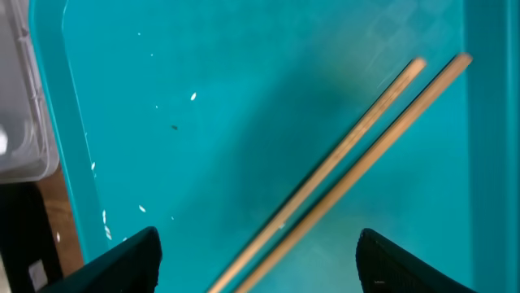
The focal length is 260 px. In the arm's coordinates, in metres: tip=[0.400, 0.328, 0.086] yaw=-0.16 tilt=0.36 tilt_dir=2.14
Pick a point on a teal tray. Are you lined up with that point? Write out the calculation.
Teal tray: at (187, 163)
Where the gripper would land: (289, 176)
Gap right in the picture ≈ -0.078 m
Gap up in the picture ≈ 0.004 m
Picture right, in the arm's axes = (cos(yaw), sin(yaw)) = (cos(-0.16), sin(-0.16)) = (0.987, -0.159)
Picture up, in the arm's axes = (-sin(yaw), cos(yaw)) = (0.159, 0.987)
Move = gap right * picture right + gap up * picture up = -0.078 * (0.987, -0.159) + 0.004 * (0.159, 0.987) = (-0.076, 0.016) m
Goal = tip + move = (0.400, 0.328) + (-0.076, 0.016) = (0.324, 0.344) m
Distance to move = sqrt((-0.076)^2 + 0.016^2) = 0.078 m
Lined up (within 0.02 m)? 0.078 >= 0.02, so no
